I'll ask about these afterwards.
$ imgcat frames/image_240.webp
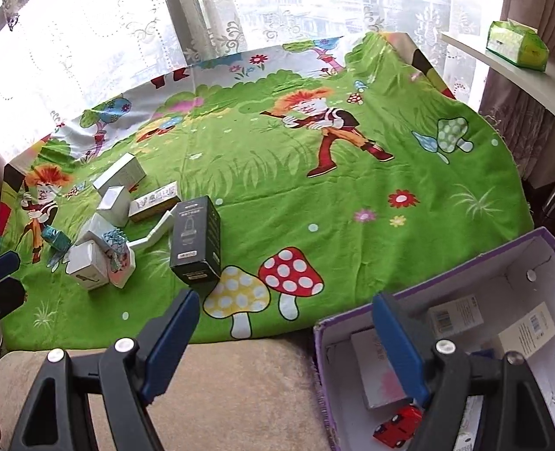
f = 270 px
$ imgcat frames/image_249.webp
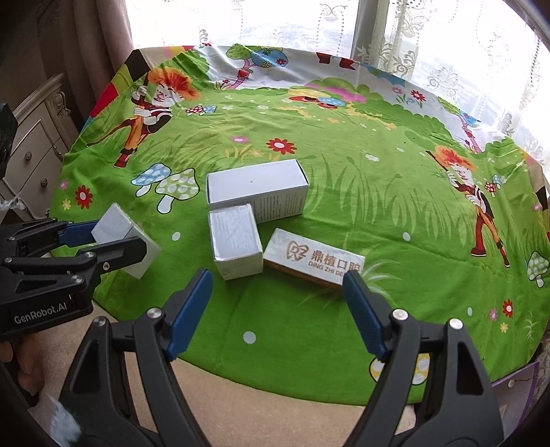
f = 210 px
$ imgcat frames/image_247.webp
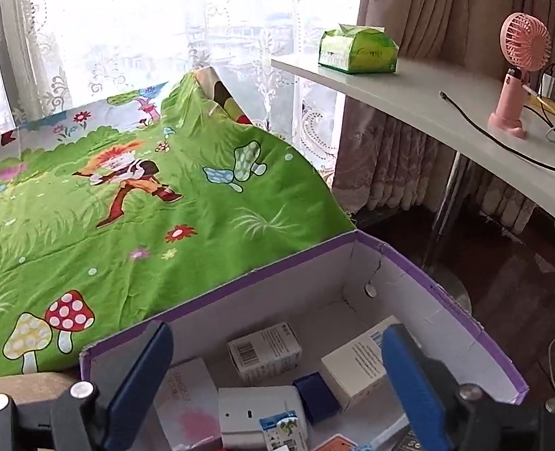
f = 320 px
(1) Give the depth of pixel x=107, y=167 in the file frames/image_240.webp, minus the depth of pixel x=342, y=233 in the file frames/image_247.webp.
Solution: 4.0 in
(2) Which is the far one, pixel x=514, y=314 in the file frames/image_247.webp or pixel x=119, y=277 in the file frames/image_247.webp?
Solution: pixel x=514, y=314 in the file frames/image_247.webp
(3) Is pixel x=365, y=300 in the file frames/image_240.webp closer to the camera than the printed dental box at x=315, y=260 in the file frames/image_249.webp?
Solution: no
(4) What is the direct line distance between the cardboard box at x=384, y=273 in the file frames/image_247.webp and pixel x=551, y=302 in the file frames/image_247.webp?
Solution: 54.3 in
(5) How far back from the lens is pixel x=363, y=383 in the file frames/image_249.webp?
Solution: 4.5 in
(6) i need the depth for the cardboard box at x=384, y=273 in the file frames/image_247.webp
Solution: 13.0 in
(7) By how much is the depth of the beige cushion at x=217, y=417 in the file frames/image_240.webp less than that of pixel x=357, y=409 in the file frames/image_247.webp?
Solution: 5.9 in
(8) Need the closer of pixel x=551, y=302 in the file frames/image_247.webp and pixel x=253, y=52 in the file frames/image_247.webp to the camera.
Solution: pixel x=253, y=52 in the file frames/image_247.webp
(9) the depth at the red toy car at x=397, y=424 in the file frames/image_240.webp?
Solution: 7.6 in
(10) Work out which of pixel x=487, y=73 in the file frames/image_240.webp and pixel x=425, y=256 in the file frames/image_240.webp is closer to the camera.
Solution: pixel x=425, y=256 in the file frames/image_240.webp
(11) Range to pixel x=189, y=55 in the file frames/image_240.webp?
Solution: 22.3 in
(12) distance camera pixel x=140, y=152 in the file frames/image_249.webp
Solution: 10.4 in
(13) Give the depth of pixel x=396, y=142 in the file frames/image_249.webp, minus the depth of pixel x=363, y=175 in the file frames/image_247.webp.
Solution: -30.7 in
